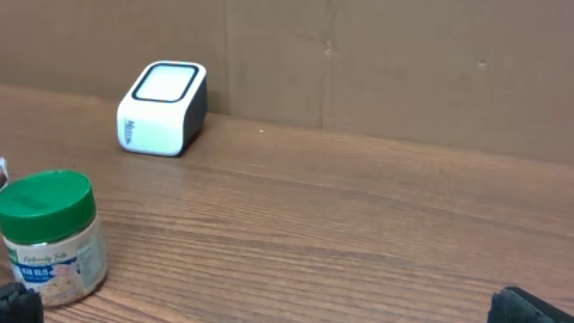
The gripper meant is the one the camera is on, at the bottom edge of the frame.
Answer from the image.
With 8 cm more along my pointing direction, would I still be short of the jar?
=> yes
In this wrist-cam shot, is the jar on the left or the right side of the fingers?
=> left
